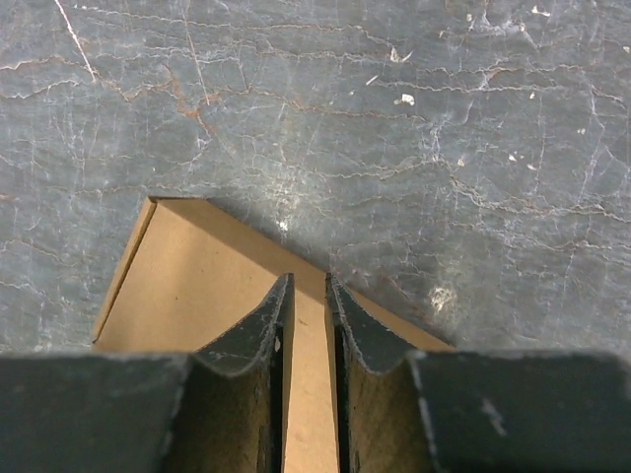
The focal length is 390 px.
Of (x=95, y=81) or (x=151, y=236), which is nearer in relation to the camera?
(x=151, y=236)

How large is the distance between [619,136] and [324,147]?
0.495ft

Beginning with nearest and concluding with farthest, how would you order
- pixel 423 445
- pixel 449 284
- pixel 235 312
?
pixel 423 445
pixel 235 312
pixel 449 284

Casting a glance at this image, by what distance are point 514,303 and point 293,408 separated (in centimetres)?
13.0

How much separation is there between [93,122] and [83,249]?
0.296 feet

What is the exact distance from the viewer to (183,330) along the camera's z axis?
20.0 centimetres

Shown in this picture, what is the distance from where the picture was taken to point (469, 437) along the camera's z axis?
0.098 feet

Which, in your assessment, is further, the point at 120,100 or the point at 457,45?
the point at 120,100

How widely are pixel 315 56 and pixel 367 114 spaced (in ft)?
0.152

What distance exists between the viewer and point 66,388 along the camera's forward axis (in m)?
0.032

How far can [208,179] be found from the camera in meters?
0.247

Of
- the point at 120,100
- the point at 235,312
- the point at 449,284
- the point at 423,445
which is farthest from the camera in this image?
the point at 120,100

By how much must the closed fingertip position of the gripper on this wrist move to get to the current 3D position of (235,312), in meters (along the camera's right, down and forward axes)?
(-0.037, 0.019, 0.042)

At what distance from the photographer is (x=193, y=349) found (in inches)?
7.85

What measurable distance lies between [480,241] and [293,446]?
0.145 m

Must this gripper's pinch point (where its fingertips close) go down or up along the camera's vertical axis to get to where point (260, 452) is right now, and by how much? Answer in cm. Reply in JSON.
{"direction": "down", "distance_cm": 2.1}

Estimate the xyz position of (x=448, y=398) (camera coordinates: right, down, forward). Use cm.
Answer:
(1.1, 1.3, 3.2)

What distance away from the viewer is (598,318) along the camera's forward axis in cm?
19.9

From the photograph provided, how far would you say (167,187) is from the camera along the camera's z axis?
0.255m

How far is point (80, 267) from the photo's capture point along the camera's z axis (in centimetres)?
27.7

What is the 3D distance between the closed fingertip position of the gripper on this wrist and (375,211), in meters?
0.089

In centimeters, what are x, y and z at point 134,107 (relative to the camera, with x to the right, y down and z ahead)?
(-12.0, -8.7, 25.6)

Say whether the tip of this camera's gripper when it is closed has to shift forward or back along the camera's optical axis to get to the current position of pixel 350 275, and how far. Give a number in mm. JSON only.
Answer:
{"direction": "forward", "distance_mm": 80}

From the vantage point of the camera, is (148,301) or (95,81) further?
(95,81)

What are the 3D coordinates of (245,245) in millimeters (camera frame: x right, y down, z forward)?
(-36, 5, 202)

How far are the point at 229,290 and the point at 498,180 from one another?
0.500 ft

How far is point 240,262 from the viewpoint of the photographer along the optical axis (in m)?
0.189
